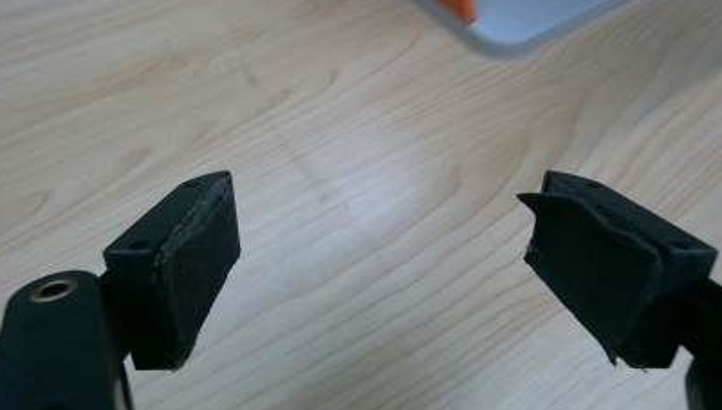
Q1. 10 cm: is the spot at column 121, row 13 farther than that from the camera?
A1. Yes.

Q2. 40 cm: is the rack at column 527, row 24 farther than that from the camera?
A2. No.

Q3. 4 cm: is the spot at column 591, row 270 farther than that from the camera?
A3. Yes.

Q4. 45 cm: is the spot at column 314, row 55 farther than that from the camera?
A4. No.

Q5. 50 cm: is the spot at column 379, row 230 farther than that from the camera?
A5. No.

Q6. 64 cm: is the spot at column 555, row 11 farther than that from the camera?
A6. No.

